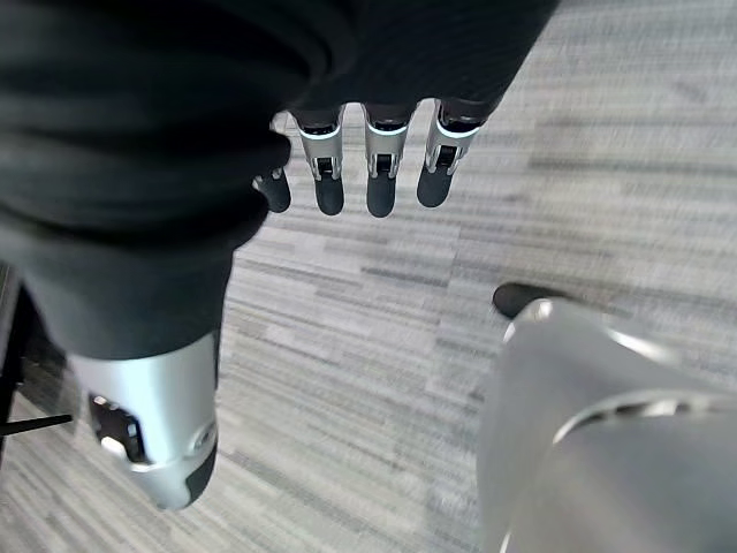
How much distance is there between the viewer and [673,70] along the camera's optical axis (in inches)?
20.19

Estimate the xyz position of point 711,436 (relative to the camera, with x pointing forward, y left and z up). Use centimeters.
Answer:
(14.8, -14.9, -5.9)

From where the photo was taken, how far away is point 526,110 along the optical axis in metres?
0.59

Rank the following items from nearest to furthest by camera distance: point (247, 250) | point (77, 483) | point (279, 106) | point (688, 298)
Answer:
point (279, 106), point (688, 298), point (247, 250), point (77, 483)

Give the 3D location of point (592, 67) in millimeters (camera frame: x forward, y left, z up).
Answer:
(556, -372, 347)

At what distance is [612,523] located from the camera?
0.18 m

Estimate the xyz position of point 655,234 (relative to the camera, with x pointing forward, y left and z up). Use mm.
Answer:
(509, -428, 83)

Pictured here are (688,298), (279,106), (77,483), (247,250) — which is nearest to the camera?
(279,106)

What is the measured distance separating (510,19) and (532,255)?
0.56 meters

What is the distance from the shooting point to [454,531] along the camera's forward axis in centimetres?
58.2

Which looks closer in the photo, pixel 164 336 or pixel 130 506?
pixel 164 336

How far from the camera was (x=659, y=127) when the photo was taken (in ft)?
1.70

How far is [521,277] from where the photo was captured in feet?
1.88

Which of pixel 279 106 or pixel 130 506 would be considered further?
pixel 130 506

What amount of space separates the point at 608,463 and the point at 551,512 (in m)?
0.03

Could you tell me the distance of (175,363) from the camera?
78 millimetres

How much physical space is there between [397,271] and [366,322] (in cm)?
11.1

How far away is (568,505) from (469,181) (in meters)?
0.55

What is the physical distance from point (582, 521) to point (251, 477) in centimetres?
75.4

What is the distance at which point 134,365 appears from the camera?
0.07 m

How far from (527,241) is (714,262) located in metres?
0.23

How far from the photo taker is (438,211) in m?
0.64

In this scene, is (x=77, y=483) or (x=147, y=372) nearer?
(x=147, y=372)
